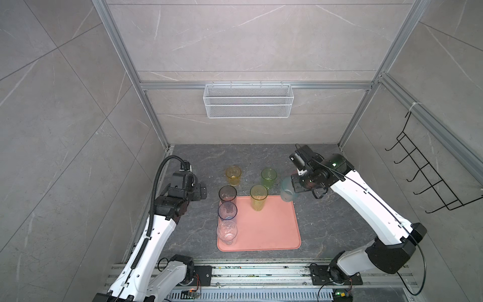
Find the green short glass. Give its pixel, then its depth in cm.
(268, 177), 104.4 cm
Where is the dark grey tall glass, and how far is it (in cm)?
(229, 193), 81.2 cm
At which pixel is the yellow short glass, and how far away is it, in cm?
(234, 178), 97.2 cm
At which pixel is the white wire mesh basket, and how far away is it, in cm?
(218, 104), 90.3 cm
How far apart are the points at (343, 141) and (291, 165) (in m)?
0.421
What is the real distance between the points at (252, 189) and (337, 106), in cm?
70.1
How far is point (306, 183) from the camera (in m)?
0.593
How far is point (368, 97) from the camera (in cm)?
98.5
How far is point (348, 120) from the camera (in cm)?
113.6
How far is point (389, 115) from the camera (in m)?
0.876
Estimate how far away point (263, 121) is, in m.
1.138
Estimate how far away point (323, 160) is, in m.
0.483
